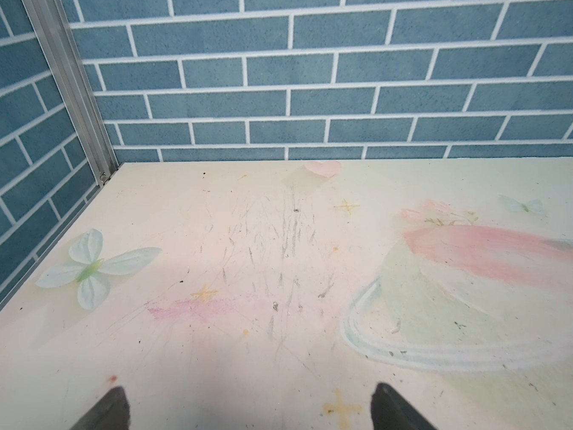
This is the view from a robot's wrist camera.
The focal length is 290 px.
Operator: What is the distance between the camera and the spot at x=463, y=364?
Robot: It's roughly 21.6 centimeters from the lens.
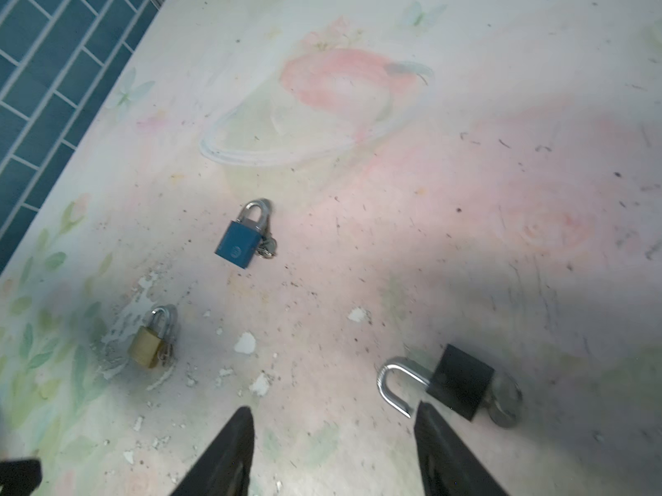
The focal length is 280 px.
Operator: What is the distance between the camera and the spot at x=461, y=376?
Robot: It's roughly 16.4 centimeters from the lens.
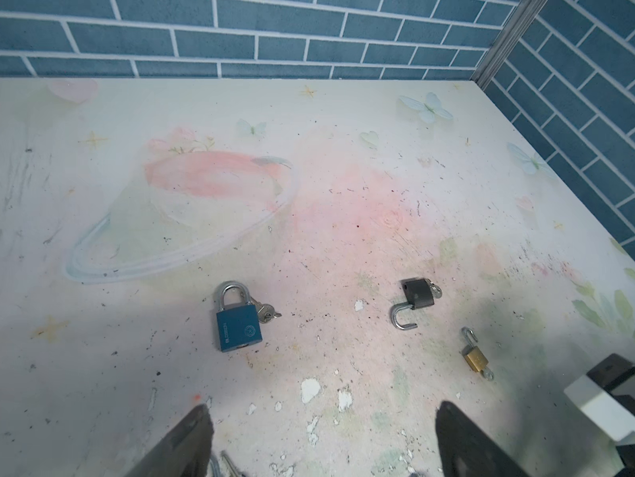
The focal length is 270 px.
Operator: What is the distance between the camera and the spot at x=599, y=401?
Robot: It's roughly 17.4 centimeters from the lens.
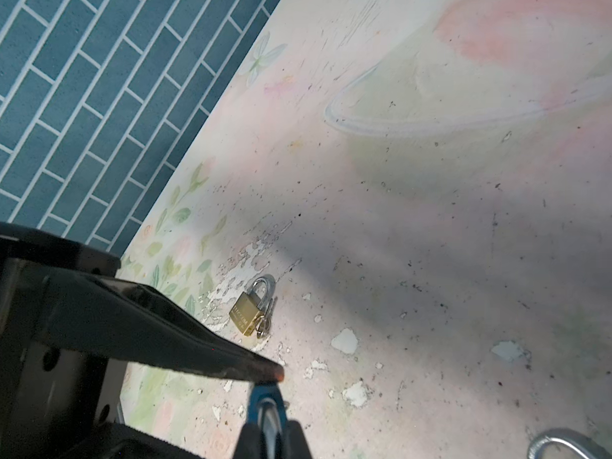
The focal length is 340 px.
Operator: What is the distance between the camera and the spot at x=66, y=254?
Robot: It's roughly 11.2 centimeters from the lens.
